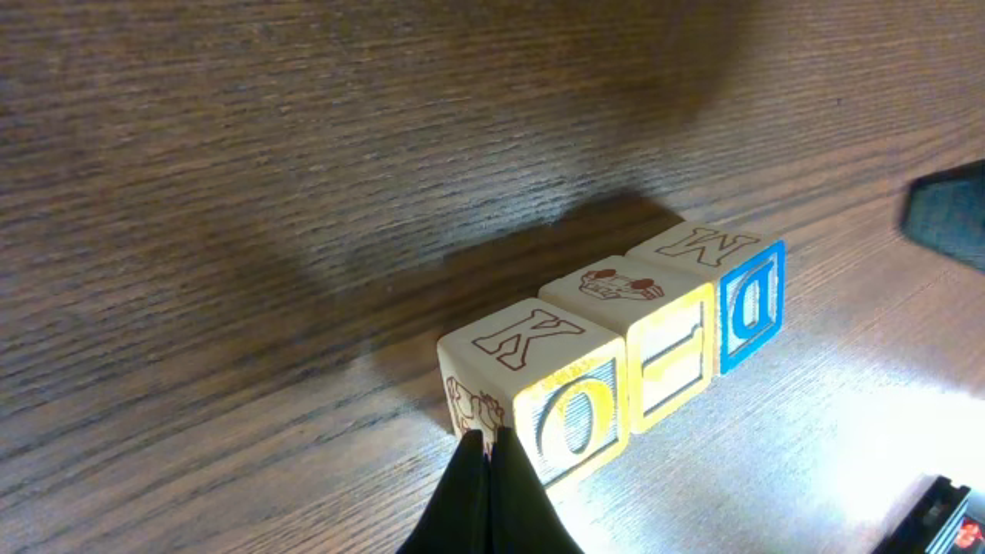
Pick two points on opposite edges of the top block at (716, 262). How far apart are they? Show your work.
Physical size ≈ 4.1 cm
Edges: (683, 221), (774, 334)
Size in pixels = √((774 − 683)² + (334 − 221)²) = 145 px
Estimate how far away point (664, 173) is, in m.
0.146
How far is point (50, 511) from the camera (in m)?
0.082
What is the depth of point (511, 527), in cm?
6.0
